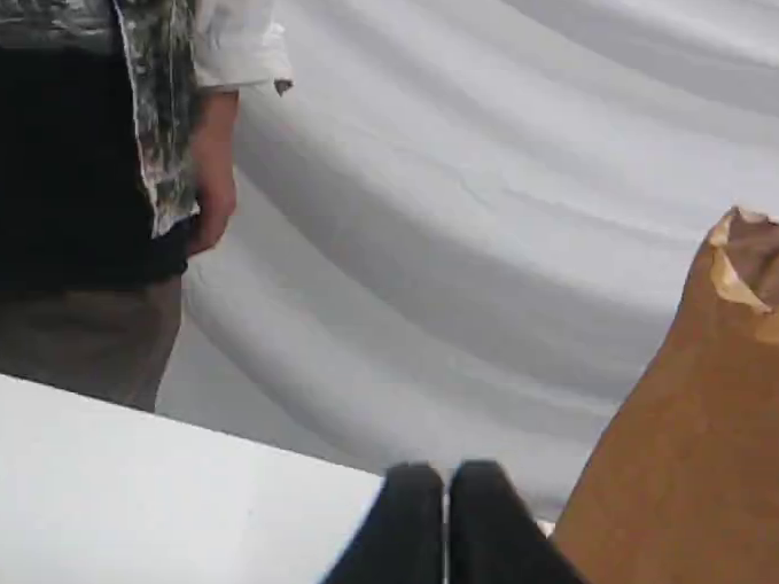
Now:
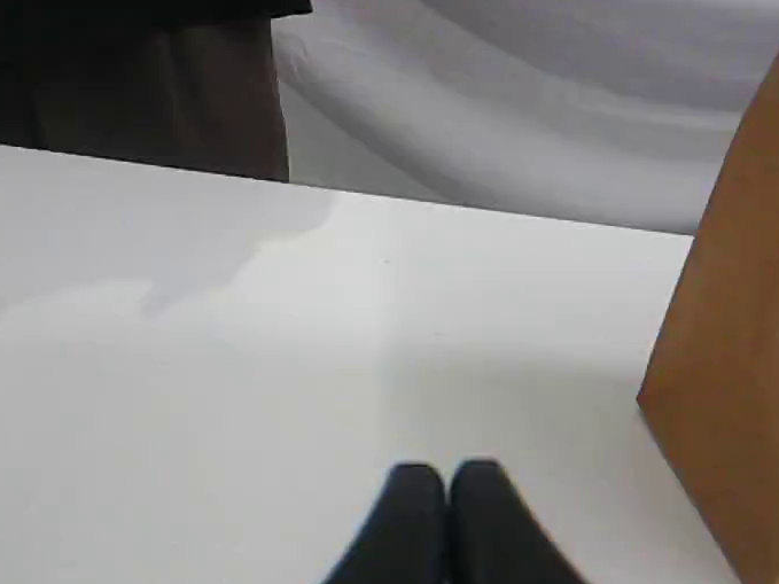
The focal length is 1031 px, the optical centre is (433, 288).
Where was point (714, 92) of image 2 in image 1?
[583, 378]
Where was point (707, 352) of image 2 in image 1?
out of view
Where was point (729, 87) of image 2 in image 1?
[597, 376]
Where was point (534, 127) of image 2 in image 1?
[412, 385]
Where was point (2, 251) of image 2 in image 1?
out of view
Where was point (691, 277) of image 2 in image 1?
hidden
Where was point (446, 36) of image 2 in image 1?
[342, 287]
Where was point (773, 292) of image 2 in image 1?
out of view
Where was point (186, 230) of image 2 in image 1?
[53, 453]
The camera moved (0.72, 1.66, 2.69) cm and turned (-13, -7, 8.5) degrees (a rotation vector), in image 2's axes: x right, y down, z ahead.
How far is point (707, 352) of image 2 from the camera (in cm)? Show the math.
Match in image 1: out of view, so can't triangulate
Depth ≈ 45.6 cm
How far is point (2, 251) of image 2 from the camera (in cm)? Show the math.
Match in image 1: out of view, so can't triangulate
Depth ≈ 56.4 cm
